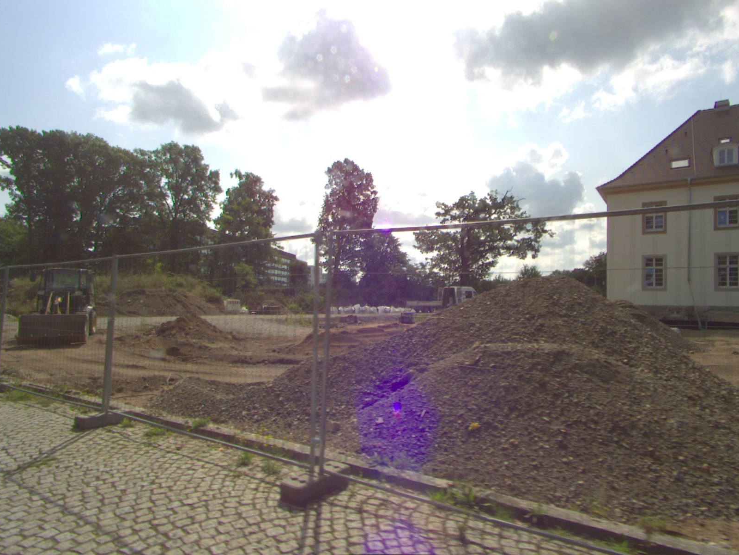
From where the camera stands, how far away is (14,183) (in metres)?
78.7

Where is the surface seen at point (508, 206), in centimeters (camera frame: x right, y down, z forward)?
(2243, -1090, 7221)

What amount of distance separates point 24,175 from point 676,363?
92.6 metres

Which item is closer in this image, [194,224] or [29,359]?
[29,359]

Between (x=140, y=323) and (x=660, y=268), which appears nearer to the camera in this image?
(x=140, y=323)

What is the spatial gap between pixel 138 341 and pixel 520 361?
44.3 feet

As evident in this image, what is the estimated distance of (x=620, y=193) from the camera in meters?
33.1

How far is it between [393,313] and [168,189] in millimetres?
53186

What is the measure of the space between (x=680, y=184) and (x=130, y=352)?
3434 centimetres

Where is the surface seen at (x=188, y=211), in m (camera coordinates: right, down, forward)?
(-30.93, -10.78, 79.08)

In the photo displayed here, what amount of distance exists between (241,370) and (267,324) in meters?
15.8

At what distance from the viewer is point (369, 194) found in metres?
74.6

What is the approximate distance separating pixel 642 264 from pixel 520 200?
3247 cm

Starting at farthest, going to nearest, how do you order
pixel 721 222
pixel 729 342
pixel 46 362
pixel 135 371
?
pixel 721 222 > pixel 729 342 > pixel 46 362 > pixel 135 371

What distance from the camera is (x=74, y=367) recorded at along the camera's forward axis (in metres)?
11.0

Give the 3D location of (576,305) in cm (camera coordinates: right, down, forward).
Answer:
(330, 44, 712)

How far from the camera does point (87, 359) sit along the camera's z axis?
41.0 ft

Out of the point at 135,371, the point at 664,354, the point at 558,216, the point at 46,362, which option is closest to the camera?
the point at 558,216

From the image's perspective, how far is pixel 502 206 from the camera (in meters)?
64.4

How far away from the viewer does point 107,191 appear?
77168mm

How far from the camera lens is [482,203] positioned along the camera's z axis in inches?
2820

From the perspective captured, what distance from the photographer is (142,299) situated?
3309 centimetres
